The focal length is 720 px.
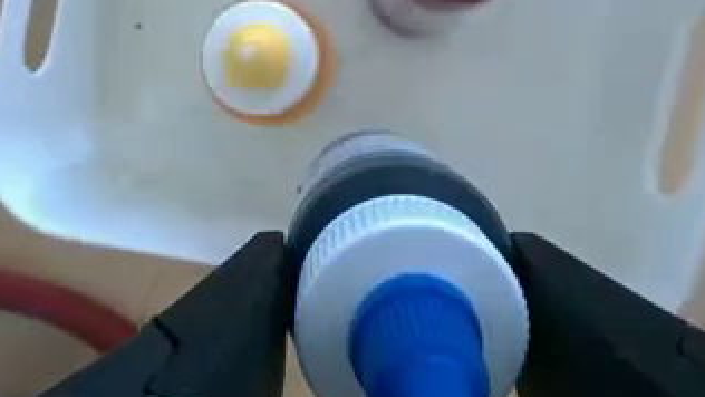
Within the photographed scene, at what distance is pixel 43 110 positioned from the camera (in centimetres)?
21.2

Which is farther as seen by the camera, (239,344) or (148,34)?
(148,34)

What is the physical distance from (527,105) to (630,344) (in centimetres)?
20.8

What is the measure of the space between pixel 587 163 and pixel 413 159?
0.19 metres

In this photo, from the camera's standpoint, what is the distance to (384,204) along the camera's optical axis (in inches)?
3.52

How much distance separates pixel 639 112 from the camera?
274mm

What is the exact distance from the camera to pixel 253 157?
0.873 ft

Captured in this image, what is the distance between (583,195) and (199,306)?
22.4cm

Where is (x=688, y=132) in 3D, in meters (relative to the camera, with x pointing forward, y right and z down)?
(0.278, 0.128, -0.025)

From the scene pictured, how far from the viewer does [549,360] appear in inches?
3.39

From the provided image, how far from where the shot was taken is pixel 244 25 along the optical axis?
0.16 meters

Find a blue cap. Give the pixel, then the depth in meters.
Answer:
(409, 322), 0.076 meters

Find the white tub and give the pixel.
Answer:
[119,210]

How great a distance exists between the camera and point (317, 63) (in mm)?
176

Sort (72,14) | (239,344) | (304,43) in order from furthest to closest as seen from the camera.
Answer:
(72,14)
(304,43)
(239,344)

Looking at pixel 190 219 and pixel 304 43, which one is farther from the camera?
pixel 190 219

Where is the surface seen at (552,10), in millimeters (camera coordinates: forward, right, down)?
(266, 74, -70)

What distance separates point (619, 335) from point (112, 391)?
0.05m

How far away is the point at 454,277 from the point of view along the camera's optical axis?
0.271 feet
